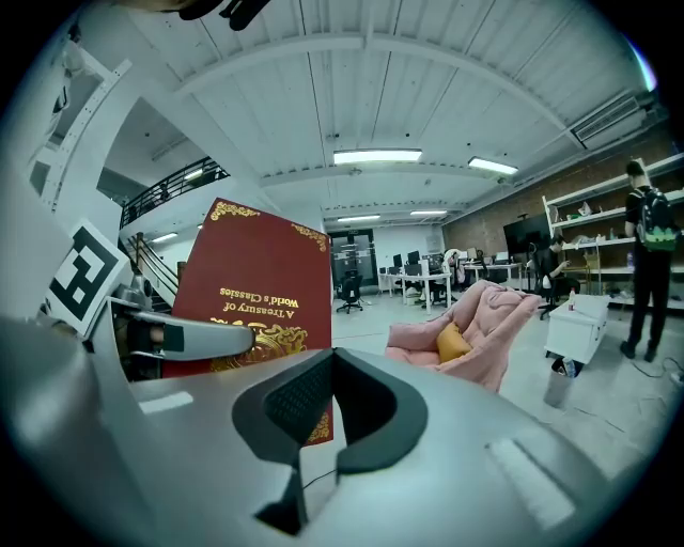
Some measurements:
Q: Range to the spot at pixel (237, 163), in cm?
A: 194 cm
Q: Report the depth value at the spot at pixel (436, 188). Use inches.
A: 136 in
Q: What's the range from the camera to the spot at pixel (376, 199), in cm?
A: 404 cm
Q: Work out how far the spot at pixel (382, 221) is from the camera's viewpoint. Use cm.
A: 489 cm
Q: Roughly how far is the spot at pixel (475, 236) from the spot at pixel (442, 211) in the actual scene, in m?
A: 1.38 m
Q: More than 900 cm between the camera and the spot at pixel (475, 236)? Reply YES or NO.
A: NO
